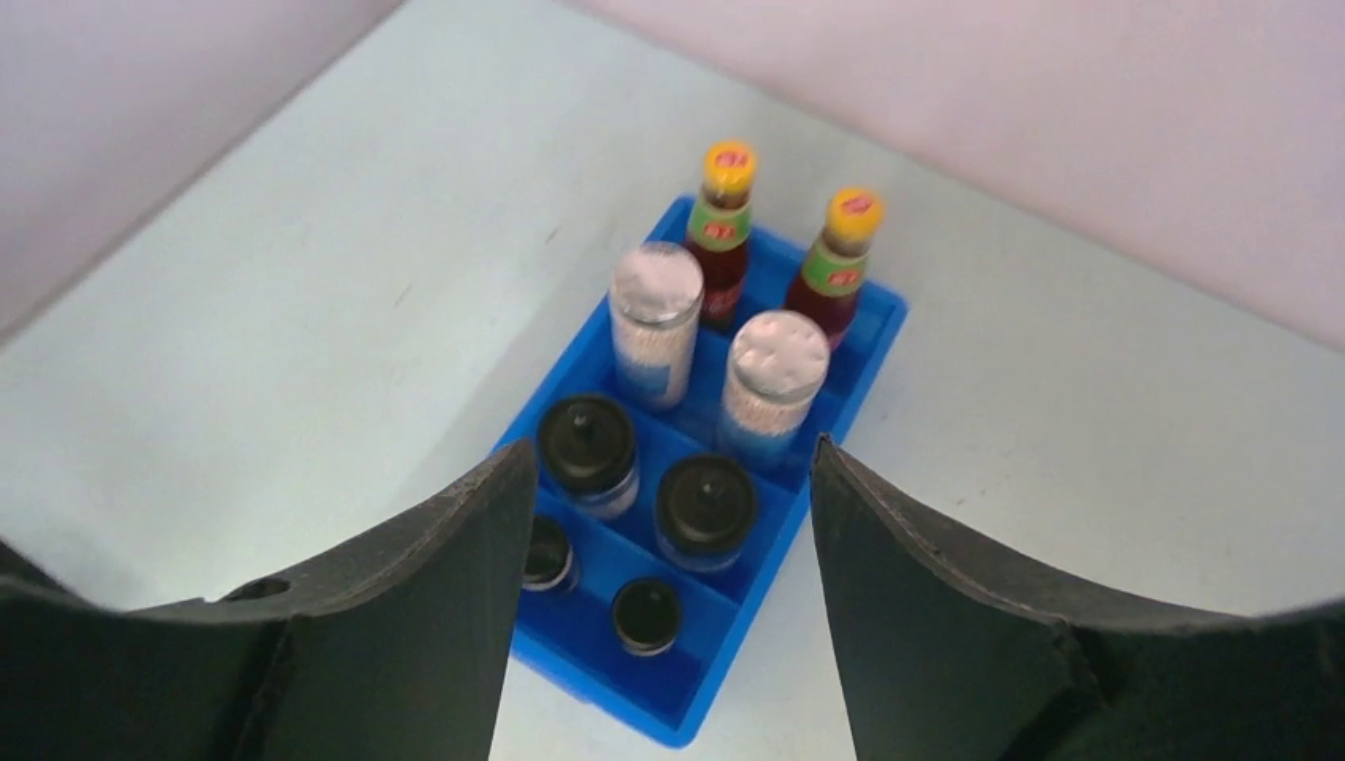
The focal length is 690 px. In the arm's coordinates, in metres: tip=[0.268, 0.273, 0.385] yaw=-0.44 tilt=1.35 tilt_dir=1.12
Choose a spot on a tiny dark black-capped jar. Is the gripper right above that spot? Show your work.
Tiny dark black-capped jar: at (708, 495)
Spot straight below the gripper: (665, 618)
Gap right in the picture: about 0.026 m
Gap up in the picture: about 0.067 m
Picture right, in the arm's axes = (cos(yaw), sin(yaw)) = (cos(-0.44), sin(-0.44)) = (0.905, -0.426)
Picture up, in the arm's axes = (-sin(yaw), cos(yaw)) = (0.426, 0.905)
Move = gap right * picture right + gap up * picture up = 0.026 * (0.905, -0.426) + 0.067 * (0.426, 0.905) = (0.052, 0.050) m
Goal = tip + move = (0.268, 0.273) + (0.052, 0.050) = (0.320, 0.323) m
Distance to move = sqrt(0.052^2 + 0.050^2) = 0.072 m
Lined up (within 0.02 m)? 0.072 >= 0.02, so no
